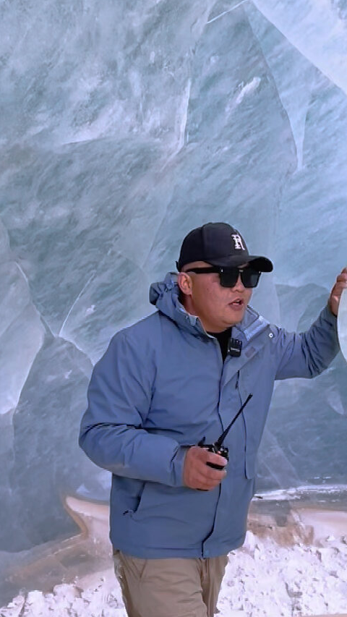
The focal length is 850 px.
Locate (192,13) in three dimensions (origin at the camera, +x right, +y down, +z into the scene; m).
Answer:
(0.07, -1.09, 3.17)

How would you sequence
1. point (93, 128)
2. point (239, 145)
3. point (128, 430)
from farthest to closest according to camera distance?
point (239, 145) > point (93, 128) > point (128, 430)

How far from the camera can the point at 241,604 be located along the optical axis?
364cm

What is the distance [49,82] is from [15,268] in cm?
77

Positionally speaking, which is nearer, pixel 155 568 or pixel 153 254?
pixel 155 568

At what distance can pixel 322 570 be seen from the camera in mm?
4051

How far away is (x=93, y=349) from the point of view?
400cm

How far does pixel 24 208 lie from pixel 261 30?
1.24 m

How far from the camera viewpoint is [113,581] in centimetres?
384

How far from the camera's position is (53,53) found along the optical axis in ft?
9.47

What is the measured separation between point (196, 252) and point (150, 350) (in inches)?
9.5

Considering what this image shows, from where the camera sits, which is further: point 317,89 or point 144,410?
point 317,89

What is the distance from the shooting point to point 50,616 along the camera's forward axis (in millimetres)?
3562

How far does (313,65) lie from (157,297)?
7.06 ft

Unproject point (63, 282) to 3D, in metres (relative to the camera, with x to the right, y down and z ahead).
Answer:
(-0.45, -0.11, 3.56)

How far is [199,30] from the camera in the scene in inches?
128

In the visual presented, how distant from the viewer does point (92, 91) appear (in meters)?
3.04

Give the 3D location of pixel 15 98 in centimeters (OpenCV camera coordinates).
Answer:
(-53, -70, 291)

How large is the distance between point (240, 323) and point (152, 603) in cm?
64

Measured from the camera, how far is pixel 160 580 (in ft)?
5.99

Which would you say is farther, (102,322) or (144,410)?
(102,322)

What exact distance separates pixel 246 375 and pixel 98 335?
2043 mm

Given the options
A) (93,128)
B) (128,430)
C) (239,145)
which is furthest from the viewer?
(239,145)
